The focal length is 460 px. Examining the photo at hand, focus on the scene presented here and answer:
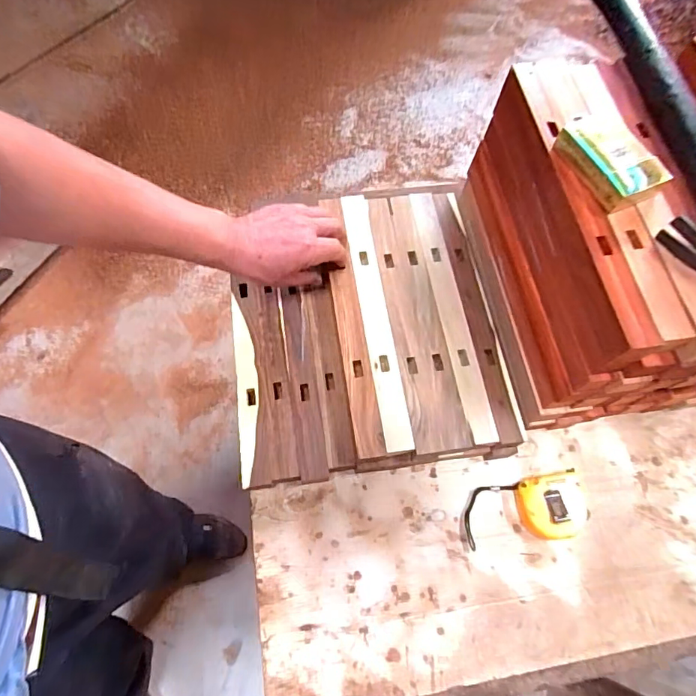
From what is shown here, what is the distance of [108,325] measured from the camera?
134.8cm

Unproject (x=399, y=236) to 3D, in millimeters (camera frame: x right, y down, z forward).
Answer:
(63, -137, 566)

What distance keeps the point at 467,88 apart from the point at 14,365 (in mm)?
1869

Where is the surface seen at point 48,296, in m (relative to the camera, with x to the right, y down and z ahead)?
(-0.895, -0.153, 1.371)

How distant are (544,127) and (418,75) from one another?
1.659 metres

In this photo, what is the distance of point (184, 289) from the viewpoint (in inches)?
55.89

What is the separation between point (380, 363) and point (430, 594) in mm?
242

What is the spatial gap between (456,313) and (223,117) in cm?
151.7

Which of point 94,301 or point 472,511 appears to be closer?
point 472,511

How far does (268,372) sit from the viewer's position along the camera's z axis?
522mm

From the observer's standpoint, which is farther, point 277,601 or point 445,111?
point 445,111

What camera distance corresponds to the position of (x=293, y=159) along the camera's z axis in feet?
5.339

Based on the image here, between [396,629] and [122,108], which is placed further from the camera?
[122,108]

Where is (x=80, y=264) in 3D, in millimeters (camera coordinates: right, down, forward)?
(-827, -259, 1421)

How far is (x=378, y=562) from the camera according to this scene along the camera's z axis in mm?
477

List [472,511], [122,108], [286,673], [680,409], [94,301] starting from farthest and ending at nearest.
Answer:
[122,108] → [94,301] → [680,409] → [472,511] → [286,673]

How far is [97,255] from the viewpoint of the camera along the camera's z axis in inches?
56.17

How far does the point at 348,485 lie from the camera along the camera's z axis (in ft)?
1.665

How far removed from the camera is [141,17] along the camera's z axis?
6.014 feet

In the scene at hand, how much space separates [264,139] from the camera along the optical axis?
165.4 cm

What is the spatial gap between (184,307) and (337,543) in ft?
3.580

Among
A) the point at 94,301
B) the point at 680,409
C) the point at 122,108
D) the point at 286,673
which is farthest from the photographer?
the point at 122,108

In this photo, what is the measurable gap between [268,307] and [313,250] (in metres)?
0.110
